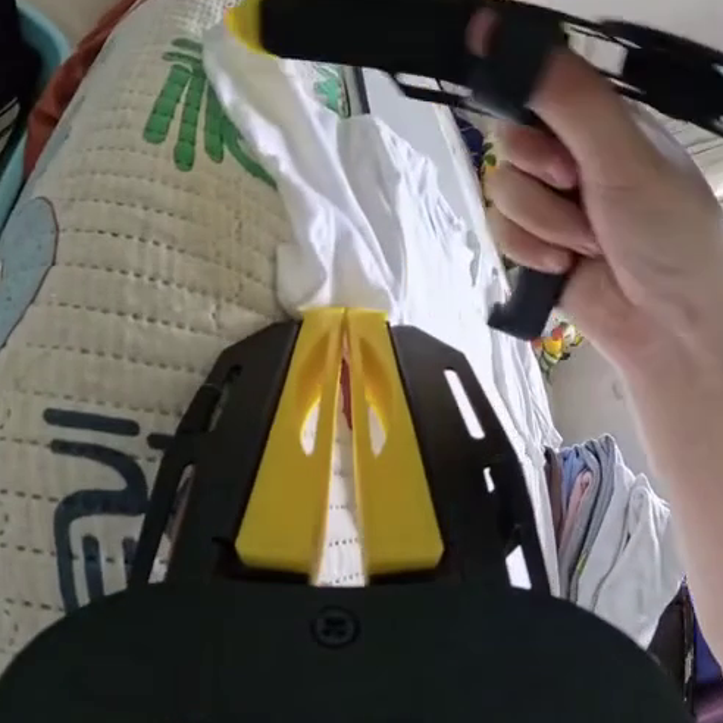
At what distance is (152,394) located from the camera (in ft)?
0.39

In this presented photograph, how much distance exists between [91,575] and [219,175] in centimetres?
16.0

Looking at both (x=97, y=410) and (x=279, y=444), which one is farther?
(x=97, y=410)

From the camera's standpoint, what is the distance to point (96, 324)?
112 mm

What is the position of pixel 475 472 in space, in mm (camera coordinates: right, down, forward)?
(22, 22, 78)

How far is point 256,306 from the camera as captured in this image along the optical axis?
0.16m

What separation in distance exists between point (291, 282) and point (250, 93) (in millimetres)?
121

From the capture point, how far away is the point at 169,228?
0.14m

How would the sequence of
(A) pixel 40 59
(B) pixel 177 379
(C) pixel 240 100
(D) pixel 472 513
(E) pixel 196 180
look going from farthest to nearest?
(A) pixel 40 59 → (C) pixel 240 100 → (E) pixel 196 180 → (B) pixel 177 379 → (D) pixel 472 513

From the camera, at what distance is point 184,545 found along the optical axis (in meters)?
0.06

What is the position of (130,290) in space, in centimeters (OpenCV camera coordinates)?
(-7.6, -2.2, 12.2)

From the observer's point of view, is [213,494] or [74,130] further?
[74,130]

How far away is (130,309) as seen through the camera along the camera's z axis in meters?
0.12

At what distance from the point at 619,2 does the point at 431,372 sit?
263.6cm

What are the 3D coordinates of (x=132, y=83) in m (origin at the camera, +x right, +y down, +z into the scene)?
(-0.113, -0.133, 0.153)

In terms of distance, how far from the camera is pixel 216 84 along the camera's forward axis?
0.18 metres

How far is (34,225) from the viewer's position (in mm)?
119

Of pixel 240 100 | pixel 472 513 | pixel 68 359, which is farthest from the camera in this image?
pixel 240 100

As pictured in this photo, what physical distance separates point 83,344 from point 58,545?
0.06m

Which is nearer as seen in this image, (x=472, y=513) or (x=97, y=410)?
(x=472, y=513)

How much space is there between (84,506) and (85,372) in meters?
0.04

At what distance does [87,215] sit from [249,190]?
7.7 centimetres

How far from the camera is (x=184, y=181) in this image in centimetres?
14.9
